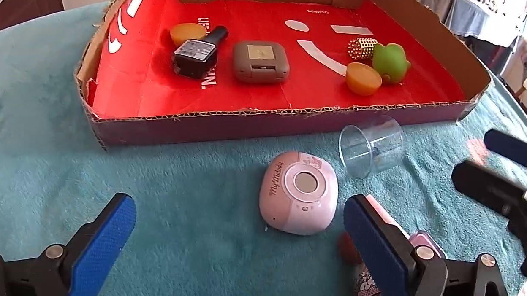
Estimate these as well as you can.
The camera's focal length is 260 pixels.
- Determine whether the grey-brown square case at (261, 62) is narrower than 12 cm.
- Yes
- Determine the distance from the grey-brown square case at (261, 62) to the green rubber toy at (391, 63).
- Estimated: 13.9 cm.
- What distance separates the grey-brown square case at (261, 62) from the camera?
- About 21.6 cm from the camera.
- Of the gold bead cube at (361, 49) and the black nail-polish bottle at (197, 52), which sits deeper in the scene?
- The gold bead cube is further.
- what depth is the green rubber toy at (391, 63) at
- 23.0 cm or so.
